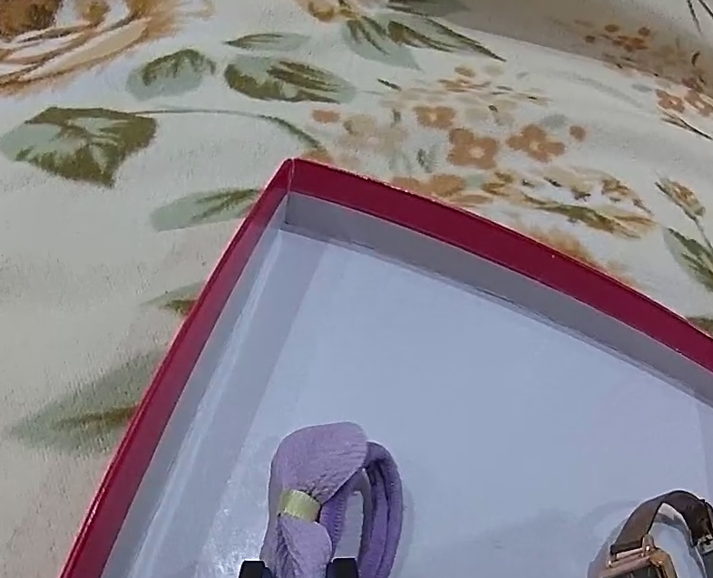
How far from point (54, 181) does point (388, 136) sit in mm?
162

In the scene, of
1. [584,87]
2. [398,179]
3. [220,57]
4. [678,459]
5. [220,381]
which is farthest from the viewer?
[584,87]

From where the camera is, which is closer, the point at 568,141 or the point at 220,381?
the point at 220,381

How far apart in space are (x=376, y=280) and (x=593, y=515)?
10.7 centimetres

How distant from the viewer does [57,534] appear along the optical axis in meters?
0.122

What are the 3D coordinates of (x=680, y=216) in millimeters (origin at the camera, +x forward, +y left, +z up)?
(302, -197, 57)

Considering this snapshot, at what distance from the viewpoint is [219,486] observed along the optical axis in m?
0.132

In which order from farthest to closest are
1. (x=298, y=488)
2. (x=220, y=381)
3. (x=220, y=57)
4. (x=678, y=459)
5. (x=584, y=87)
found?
1. (x=584, y=87)
2. (x=220, y=57)
3. (x=678, y=459)
4. (x=220, y=381)
5. (x=298, y=488)

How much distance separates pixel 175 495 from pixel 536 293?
14.6 centimetres

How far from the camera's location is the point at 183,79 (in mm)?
285

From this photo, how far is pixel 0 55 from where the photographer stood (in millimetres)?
271

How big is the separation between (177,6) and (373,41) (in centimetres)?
12.3

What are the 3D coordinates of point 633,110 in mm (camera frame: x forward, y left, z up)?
(373, -207, 147)

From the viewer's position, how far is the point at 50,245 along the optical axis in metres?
0.196

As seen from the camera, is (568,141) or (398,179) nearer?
(398,179)

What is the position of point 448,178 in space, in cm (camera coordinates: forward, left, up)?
(27.4, -4.6, 5.6)

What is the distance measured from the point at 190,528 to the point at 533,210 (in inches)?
8.64

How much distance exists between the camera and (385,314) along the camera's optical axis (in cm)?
18.7

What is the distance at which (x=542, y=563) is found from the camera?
0.462ft

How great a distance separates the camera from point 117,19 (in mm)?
297

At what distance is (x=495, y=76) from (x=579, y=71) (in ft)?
0.293

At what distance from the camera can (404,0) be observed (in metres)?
0.362

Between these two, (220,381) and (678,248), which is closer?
(220,381)
